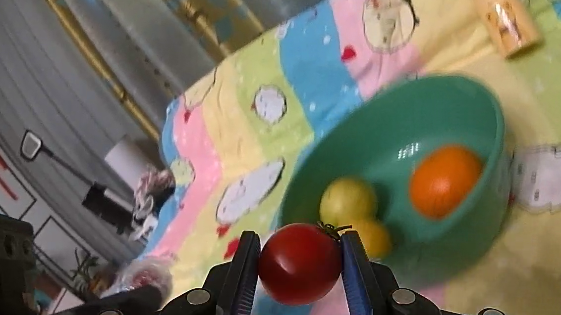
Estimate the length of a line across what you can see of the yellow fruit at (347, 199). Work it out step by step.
Real size ≈ 5.3 cm
Edges: (319, 206), (374, 194)
Apparent size = √((374 − 319)² + (206 − 194)²) = 56 px
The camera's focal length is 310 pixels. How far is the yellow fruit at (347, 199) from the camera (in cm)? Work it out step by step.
Depth = focal length × real size ÷ apparent size = 310 × 5.3 ÷ 56 = 29.3 cm
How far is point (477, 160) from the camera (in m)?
0.20
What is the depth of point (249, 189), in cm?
55.2
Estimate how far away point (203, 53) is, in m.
1.08
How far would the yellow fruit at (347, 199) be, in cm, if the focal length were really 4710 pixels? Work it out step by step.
Depth = focal length × real size ÷ apparent size = 4710 × 5.3 ÷ 56 = 445.8 cm
